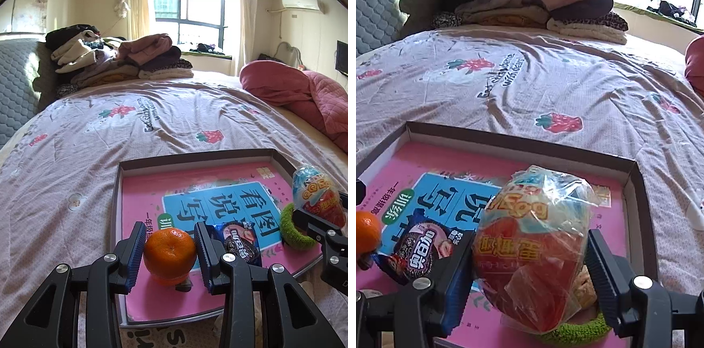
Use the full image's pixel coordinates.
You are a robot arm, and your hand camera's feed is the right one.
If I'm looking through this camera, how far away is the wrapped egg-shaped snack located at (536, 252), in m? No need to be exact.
0.09
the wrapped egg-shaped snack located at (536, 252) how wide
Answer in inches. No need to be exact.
2
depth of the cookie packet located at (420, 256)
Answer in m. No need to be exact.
0.16
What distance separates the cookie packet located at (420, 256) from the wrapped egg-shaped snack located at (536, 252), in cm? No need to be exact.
11
